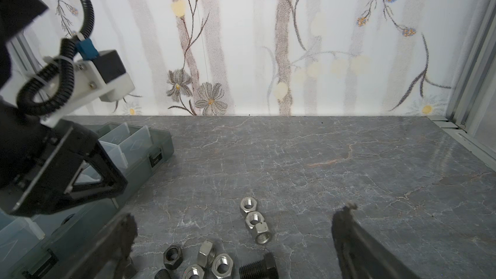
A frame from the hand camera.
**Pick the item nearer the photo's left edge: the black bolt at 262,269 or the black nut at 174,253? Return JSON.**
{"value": "the black nut"}

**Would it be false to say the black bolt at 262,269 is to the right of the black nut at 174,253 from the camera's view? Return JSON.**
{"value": "no"}

